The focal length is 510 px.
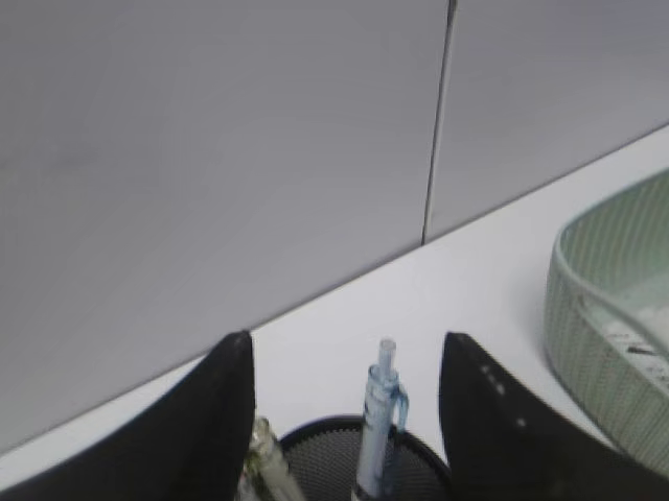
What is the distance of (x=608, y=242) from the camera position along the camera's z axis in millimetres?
318

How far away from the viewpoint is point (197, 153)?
251mm

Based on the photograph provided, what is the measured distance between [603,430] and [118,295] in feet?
0.899

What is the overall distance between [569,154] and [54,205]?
394mm

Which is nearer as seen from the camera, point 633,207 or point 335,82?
point 335,82

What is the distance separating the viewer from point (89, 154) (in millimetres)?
223

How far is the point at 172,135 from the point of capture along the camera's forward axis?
23.8 centimetres

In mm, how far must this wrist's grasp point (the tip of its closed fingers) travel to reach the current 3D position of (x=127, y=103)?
162

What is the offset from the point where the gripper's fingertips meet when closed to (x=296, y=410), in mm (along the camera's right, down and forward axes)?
(-25, 70, 182)

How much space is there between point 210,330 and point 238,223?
0.082 meters

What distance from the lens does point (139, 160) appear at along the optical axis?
237 mm

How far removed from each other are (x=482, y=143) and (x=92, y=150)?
0.258 m

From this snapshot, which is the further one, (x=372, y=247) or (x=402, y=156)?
(x=372, y=247)

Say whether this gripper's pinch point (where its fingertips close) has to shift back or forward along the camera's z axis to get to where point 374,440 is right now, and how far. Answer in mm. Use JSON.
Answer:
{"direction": "forward", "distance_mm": 61}

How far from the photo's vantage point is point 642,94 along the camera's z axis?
45.2 cm

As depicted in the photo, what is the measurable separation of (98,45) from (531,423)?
0.655 ft

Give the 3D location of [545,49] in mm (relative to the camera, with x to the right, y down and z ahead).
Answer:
(141, -122, 348)

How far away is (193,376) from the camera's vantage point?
0.312 feet

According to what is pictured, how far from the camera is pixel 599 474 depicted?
6.7 cm

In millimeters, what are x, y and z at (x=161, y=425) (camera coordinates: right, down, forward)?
(-26, 30, 79)

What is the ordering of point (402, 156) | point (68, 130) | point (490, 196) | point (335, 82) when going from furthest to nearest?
point (490, 196) > point (402, 156) > point (335, 82) > point (68, 130)

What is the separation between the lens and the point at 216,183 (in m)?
0.267

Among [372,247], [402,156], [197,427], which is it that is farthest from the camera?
[372,247]

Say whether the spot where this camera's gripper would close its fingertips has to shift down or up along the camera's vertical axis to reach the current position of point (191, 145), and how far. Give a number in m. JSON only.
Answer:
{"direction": "up", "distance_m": 0.077}

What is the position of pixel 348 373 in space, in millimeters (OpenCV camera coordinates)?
(8, 88, 319)

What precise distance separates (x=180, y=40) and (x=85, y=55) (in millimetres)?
38
